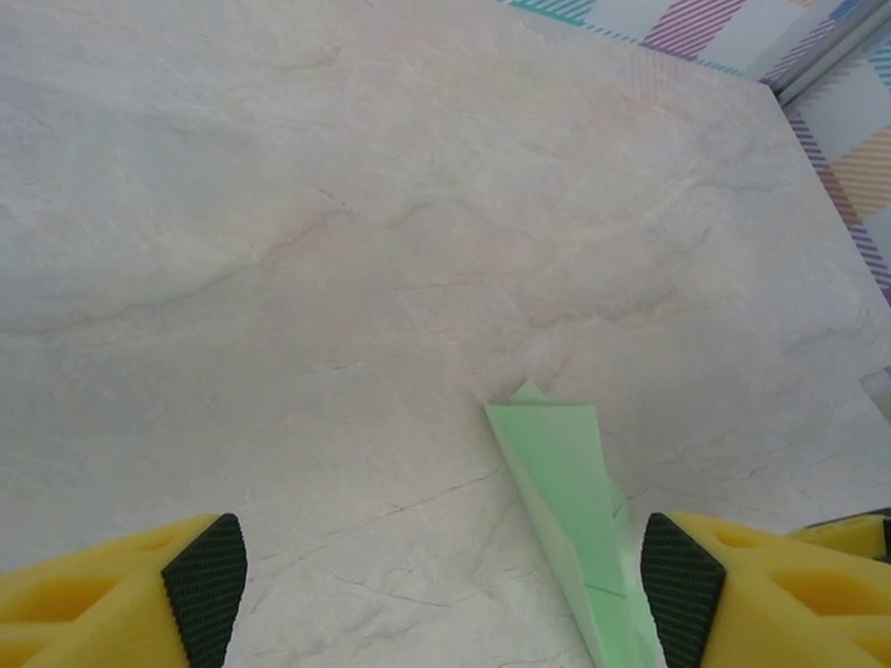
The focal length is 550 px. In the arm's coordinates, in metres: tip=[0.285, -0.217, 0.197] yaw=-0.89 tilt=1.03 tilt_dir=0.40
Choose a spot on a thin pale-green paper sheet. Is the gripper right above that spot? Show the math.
Thin pale-green paper sheet: pixel (549, 439)
Spot straight below the gripper: (267, 605)
Offset right in the image: about 0.140 m
Offset up in the image: about 0.086 m
Image right, in the arm's axes = (cos(yaw), sin(yaw)) = (cos(-0.89), sin(-0.89)) = (0.629, -0.777)
Image up, in the arm's axes = (-sin(yaw), cos(yaw)) = (0.777, 0.629)
Move = offset right * image right + offset up * image up = 0.140 * (0.629, -0.777) + 0.086 * (0.777, 0.629) = (0.155, -0.055) m
New position = tip + move = (0.285, -0.217) + (0.155, -0.055) = (0.440, -0.272) m
Distance to move = sqrt(0.155^2 + (-0.055)^2) = 0.164 m
Lined up (within 0.02 m)? 0.164 >= 0.02, so no
